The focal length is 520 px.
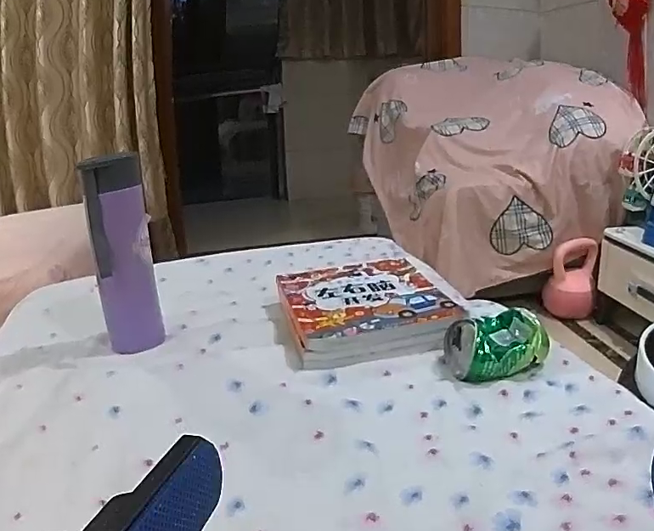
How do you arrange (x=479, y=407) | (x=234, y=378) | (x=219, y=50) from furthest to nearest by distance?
(x=219, y=50) > (x=234, y=378) > (x=479, y=407)

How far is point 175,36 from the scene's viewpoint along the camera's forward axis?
3.372m

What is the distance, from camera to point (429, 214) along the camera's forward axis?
62.33 inches

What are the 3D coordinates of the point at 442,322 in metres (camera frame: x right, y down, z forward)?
(0.105, 0.052, 0.470)

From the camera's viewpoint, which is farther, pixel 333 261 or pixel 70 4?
pixel 70 4

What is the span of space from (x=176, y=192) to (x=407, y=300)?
6.917 feet

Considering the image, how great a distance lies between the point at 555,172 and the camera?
4.896 ft

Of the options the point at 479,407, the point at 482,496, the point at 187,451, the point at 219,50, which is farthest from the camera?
the point at 219,50

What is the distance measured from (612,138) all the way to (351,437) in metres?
1.485

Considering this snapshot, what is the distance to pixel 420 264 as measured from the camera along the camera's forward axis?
0.691 meters

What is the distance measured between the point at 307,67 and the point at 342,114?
426 mm

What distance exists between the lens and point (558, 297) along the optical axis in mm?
1548

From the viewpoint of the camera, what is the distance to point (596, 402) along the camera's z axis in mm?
352

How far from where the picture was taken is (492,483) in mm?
293

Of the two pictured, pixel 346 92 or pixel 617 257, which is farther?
pixel 346 92

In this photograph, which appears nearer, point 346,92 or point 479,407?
point 479,407

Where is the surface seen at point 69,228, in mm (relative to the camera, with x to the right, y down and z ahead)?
(-893, -132, 1646)

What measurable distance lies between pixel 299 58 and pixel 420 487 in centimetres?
357.4

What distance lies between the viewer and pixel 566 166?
4.861ft

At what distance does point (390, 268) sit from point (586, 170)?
3.832 feet

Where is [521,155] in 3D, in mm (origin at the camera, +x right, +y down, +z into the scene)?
(615, -361, 1584)

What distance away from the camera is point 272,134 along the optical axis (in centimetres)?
365.9

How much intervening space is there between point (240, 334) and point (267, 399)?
129mm
